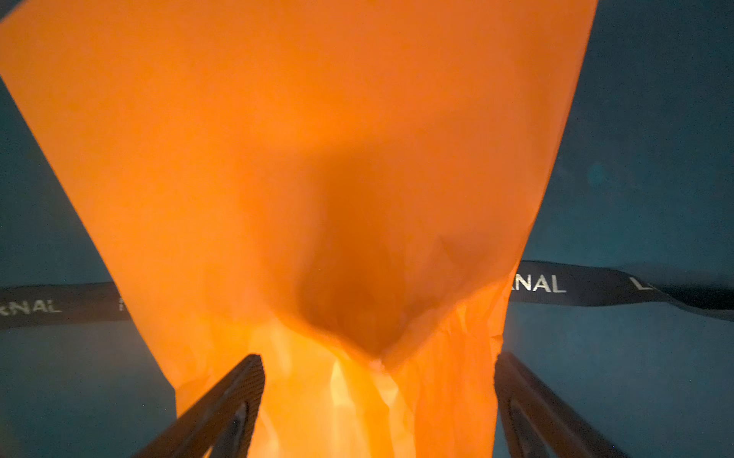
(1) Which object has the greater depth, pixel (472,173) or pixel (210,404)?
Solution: Pixel (472,173)
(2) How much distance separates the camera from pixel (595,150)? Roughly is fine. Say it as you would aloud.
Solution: One hundred sixty-seven millimetres
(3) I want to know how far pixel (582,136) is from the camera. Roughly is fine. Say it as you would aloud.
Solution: One hundred sixty-seven millimetres
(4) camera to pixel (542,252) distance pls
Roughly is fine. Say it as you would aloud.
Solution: One hundred seventy-two millimetres
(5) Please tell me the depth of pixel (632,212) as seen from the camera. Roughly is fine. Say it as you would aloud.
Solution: One hundred seventy millimetres
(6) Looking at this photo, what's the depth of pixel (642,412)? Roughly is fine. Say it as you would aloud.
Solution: One hundred seventy-eight millimetres
